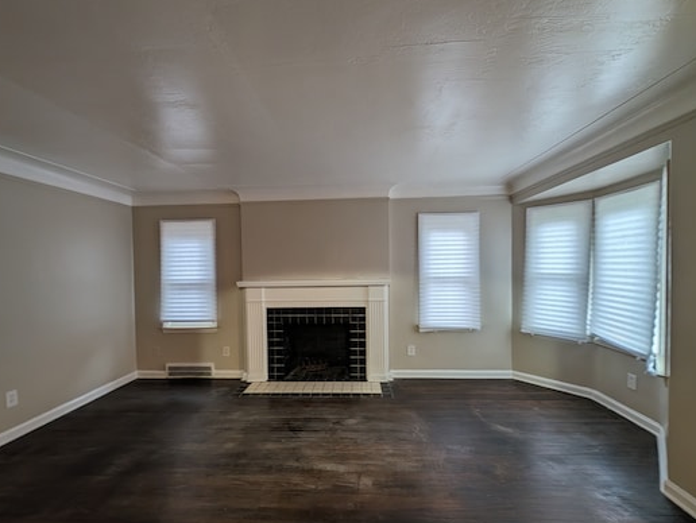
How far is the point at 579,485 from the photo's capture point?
233 cm

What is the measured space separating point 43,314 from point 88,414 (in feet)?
3.42

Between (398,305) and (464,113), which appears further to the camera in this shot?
(398,305)

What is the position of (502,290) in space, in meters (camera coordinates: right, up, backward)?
(1.83, -0.35, -4.39)

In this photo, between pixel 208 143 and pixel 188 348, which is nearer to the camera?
pixel 208 143

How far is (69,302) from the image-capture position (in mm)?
3637

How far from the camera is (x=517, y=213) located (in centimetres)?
434

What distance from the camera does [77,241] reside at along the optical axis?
149 inches

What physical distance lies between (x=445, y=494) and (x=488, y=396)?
1784 millimetres

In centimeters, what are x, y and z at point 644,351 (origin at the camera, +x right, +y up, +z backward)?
(243, -74, -304)

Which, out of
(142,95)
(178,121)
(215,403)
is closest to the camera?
(142,95)

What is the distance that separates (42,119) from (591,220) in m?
4.55

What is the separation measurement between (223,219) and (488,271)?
10.8 ft

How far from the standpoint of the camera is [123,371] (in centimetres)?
440

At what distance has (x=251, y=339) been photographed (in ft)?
14.4

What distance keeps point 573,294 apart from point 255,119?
3472 mm

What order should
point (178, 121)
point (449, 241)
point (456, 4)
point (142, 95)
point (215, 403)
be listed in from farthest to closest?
point (449, 241) > point (215, 403) > point (178, 121) > point (142, 95) > point (456, 4)

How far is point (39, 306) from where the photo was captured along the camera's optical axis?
10.9 ft

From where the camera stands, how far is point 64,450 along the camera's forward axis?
9.29ft

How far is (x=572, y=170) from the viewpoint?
331cm

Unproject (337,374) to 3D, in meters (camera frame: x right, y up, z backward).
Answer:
(-0.12, -1.37, -4.46)

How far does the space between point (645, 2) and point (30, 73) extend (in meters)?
2.65

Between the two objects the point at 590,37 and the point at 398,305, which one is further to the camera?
the point at 398,305
